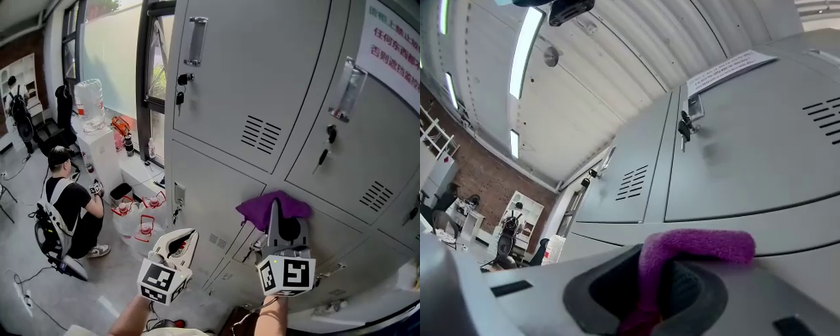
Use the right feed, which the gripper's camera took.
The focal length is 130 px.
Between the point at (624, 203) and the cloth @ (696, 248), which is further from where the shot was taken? point at (624, 203)
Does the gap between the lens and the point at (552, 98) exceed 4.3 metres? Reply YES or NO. NO
